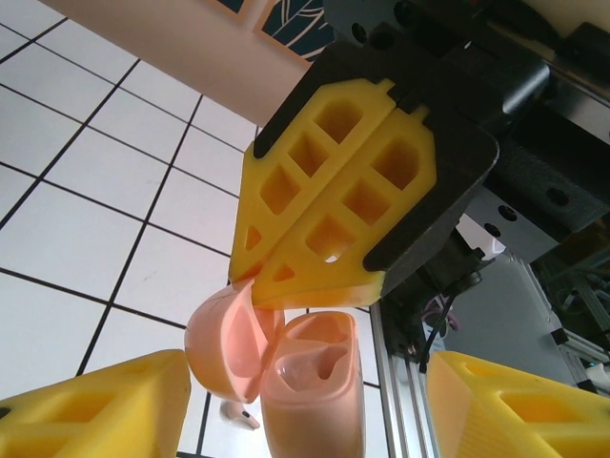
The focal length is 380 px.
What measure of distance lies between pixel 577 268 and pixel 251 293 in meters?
4.106

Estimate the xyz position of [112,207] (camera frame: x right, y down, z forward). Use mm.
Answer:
(-190, -24, 375)

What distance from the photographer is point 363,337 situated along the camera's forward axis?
1.526 feet

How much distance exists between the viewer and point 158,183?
1.401 ft

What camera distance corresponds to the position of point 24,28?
1.496 ft

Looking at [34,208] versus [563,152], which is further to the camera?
[34,208]

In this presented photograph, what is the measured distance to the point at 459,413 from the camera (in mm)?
74

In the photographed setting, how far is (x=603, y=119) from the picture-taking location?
0.284 feet

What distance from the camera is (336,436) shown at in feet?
0.234

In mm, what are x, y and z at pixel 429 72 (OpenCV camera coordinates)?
(29, -37, 87)

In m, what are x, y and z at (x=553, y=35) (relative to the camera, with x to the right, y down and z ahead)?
(0.062, -0.048, 0.092)

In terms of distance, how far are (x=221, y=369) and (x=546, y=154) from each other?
0.323 ft

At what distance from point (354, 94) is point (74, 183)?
1.185 ft

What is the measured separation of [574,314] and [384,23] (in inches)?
148.82

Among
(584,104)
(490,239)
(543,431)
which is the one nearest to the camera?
(543,431)

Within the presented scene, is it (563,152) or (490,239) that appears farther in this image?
(490,239)

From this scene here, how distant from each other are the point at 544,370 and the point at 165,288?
69.1 cm

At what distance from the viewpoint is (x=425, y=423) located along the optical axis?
437mm

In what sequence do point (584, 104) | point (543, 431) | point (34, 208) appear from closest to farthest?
point (543, 431), point (584, 104), point (34, 208)

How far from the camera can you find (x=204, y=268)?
39.3 centimetres

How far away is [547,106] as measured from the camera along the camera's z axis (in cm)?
9.6

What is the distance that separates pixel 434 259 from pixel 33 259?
0.410 meters

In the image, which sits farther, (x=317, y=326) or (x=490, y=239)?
(x=490, y=239)
